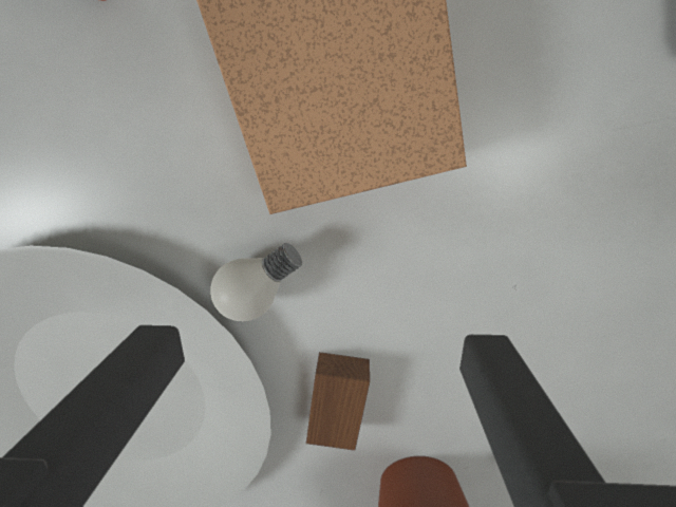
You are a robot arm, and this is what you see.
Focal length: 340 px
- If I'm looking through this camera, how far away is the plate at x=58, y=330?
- roughly 7.9 inches
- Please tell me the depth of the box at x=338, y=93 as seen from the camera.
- roughly 4.8 inches
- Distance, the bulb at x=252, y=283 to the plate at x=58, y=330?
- roughly 5.2 inches
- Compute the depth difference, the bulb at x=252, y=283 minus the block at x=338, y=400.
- roughly -1.3 inches
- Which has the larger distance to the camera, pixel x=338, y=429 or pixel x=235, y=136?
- pixel x=338, y=429
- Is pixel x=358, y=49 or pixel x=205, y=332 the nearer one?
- pixel x=358, y=49
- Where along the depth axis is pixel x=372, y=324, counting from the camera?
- roughly 7.6 inches
